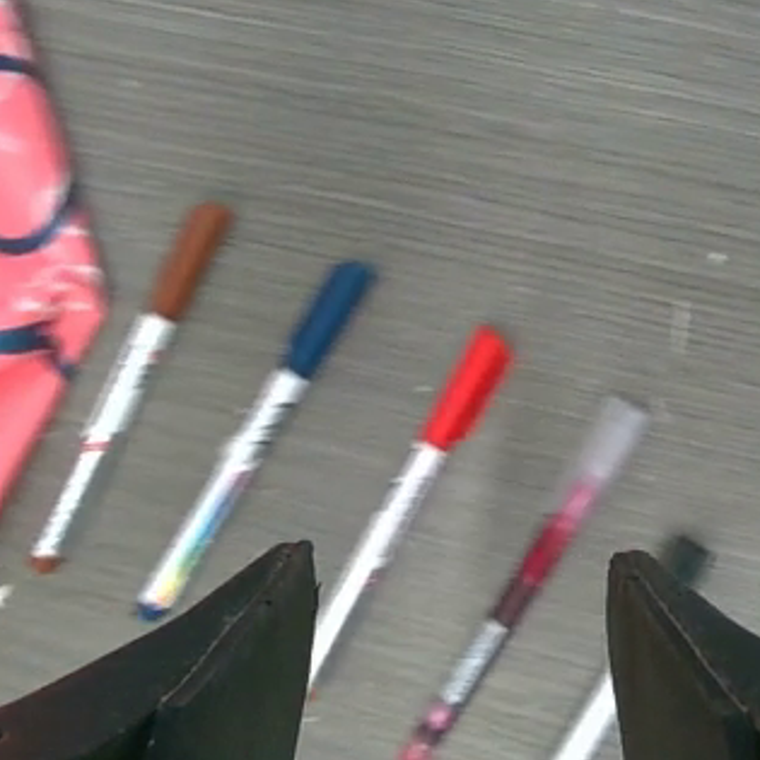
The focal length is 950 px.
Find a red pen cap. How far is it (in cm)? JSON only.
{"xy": [481, 367], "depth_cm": 30.2}
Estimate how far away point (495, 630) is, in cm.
30.6
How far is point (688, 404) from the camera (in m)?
0.302
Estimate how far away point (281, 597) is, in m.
0.124
